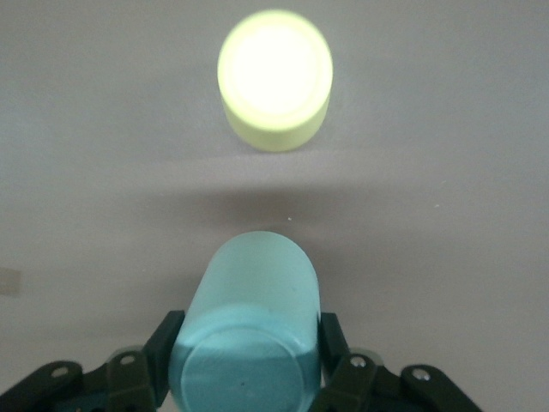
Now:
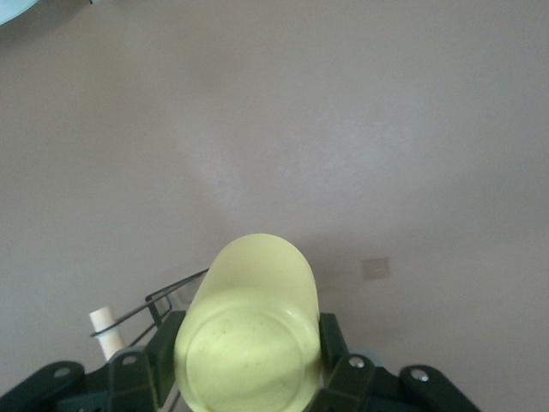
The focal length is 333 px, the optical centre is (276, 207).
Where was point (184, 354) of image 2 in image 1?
moved
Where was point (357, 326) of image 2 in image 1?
out of view
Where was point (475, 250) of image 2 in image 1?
[131, 299]
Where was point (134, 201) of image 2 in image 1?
out of view
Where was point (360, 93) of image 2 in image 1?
[37, 25]
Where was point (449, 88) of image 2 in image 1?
[163, 72]
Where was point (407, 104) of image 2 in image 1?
[100, 72]
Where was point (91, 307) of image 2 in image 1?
out of view
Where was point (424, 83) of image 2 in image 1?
[132, 50]
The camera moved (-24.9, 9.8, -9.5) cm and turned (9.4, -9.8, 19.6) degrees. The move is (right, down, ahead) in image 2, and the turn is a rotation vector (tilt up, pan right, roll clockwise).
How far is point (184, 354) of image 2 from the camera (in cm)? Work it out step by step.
In image 1: it moved, so can't triangulate
Depth by eye ~ 12.4 cm
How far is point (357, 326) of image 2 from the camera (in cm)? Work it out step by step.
In image 1: out of view, so can't triangulate
Depth by eye ~ 37.5 cm
